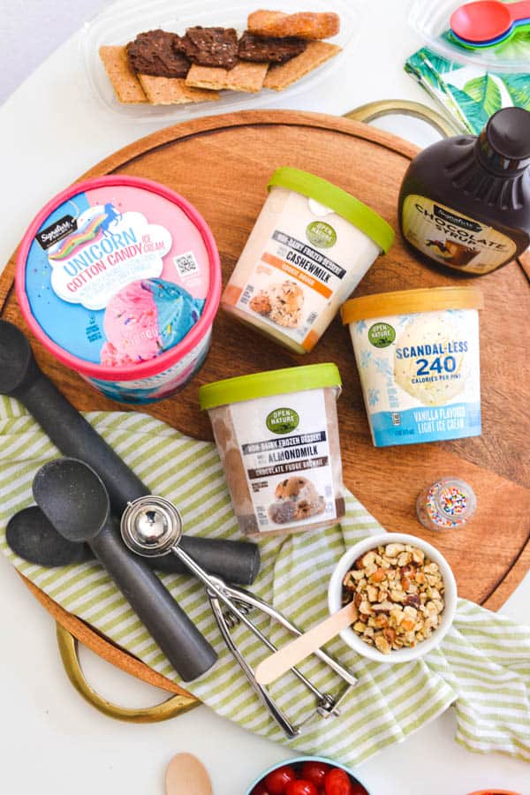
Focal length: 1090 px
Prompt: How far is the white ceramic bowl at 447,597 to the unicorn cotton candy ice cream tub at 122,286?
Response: About 0.300 meters

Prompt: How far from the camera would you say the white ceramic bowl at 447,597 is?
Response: About 0.737 meters

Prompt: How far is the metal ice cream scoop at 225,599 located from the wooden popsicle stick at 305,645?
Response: About 0.064 meters

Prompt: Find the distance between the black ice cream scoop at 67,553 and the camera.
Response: About 0.758 meters

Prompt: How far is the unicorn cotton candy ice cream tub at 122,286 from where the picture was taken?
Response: About 0.688 meters

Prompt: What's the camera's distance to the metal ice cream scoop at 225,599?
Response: About 0.747 meters

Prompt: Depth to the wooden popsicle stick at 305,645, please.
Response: About 0.723 meters

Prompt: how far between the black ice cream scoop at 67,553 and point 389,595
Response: About 0.224 meters

